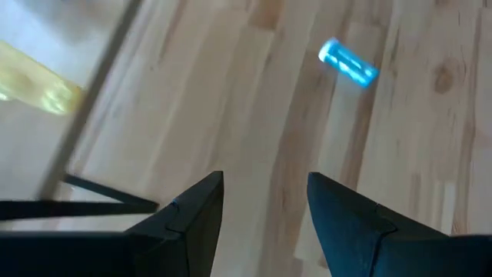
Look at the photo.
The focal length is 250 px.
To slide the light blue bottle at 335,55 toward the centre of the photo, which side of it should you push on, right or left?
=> right
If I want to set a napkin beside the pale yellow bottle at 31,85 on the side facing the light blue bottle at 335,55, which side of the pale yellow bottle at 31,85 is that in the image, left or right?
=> right
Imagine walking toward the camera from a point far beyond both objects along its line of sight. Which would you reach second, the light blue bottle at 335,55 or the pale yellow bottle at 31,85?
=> the pale yellow bottle
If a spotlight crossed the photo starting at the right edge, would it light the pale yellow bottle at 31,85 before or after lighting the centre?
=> after
